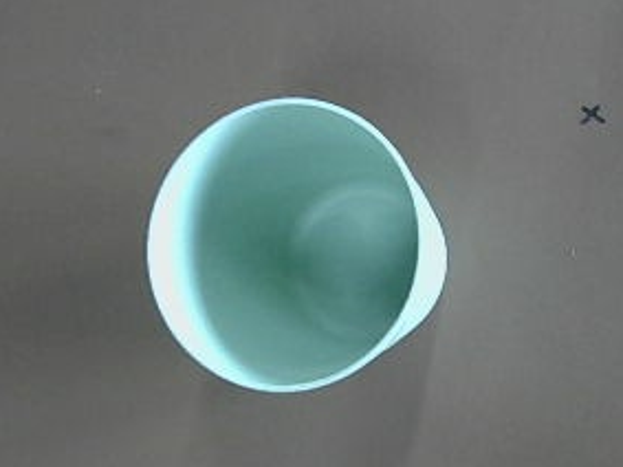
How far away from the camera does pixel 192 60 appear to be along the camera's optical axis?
37.1 cm

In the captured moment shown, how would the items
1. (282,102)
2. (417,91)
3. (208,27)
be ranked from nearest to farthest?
(282,102) → (417,91) → (208,27)

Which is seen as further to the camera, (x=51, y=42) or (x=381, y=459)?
(x=51, y=42)

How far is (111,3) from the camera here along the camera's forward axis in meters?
0.38

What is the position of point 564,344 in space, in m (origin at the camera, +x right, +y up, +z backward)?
(0.082, -0.036, -0.322)

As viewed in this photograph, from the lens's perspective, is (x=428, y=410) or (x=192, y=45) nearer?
(x=428, y=410)

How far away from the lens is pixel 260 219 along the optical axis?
0.33 metres

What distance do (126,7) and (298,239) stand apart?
109 mm

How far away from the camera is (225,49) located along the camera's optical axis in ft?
1.21

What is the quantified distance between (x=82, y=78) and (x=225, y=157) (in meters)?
0.12

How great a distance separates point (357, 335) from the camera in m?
0.34

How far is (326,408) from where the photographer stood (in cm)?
34.5

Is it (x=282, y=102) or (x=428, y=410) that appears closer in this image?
(x=282, y=102)

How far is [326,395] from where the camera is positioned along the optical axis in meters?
0.35

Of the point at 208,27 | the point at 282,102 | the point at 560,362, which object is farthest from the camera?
the point at 208,27

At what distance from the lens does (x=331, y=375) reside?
0.848ft

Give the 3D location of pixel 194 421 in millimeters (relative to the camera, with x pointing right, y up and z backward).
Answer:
(-40, -66, -360)

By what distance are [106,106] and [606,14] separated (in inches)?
7.06

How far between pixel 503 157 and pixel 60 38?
17.0cm

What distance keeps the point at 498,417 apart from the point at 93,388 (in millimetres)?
146

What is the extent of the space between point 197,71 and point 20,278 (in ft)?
0.33

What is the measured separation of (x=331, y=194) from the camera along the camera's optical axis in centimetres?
34.2

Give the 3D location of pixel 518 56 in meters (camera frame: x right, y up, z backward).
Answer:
(0.068, 0.059, -0.334)
